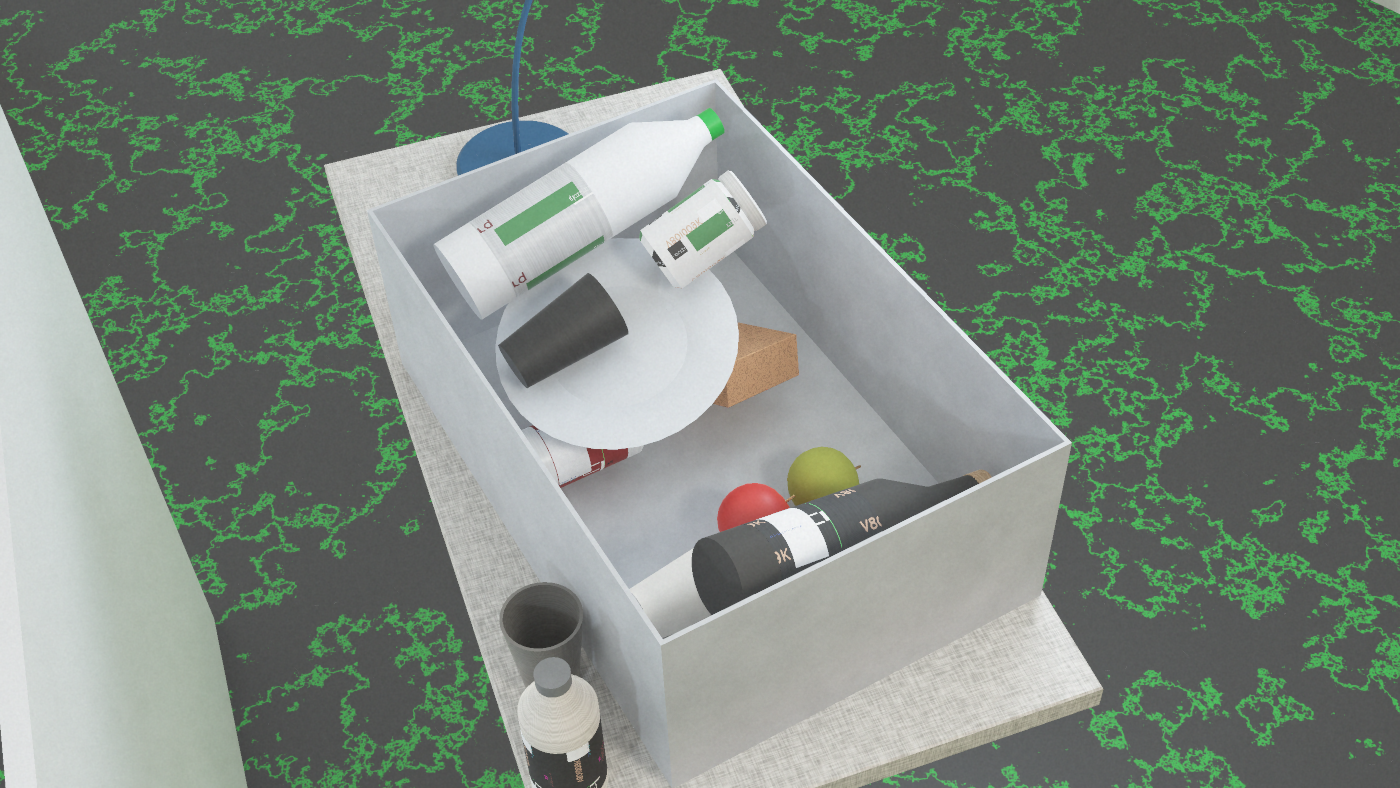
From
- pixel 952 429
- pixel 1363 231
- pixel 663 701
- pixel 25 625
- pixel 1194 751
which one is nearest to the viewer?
pixel 25 625

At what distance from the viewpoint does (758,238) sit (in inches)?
72.84

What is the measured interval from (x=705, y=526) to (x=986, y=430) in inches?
11.65

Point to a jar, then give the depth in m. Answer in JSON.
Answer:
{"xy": [702, 229], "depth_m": 1.636}

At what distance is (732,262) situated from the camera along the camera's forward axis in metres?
1.916

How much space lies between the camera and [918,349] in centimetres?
161.1

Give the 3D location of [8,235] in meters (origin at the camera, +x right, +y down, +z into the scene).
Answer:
(-0.685, -0.157, 1.669)

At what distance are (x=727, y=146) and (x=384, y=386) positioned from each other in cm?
125.5

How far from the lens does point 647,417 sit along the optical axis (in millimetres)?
1629

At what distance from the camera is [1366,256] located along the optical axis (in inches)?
120.52

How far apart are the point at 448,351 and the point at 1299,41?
2525 millimetres

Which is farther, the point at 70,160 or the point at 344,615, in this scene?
the point at 70,160

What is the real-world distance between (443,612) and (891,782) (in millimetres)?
729

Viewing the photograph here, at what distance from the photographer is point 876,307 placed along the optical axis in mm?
1656

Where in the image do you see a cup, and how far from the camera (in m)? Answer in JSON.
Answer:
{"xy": [542, 627], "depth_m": 1.538}

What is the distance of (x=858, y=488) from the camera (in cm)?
147.5

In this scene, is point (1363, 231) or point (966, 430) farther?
point (1363, 231)

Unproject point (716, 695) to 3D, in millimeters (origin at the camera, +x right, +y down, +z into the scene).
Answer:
(14, 251, 1401)

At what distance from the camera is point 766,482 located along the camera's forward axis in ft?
5.561
